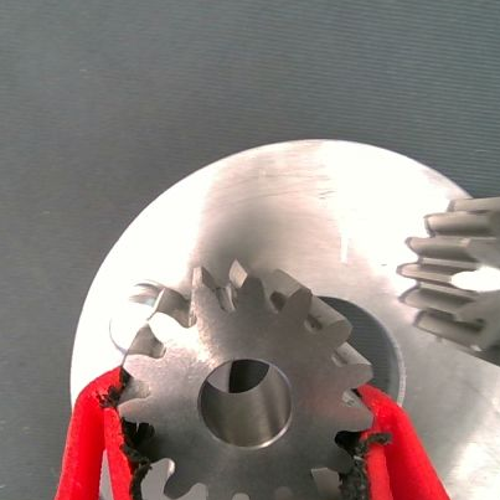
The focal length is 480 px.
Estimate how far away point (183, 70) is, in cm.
13.1
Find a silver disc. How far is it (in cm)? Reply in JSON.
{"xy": [303, 218], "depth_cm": 12.4}
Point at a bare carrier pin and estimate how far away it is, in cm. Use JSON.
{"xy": [138, 299], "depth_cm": 12.6}
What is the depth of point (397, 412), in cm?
7.8
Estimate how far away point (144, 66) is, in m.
0.131
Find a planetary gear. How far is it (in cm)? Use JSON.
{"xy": [245, 398], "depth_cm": 9.1}
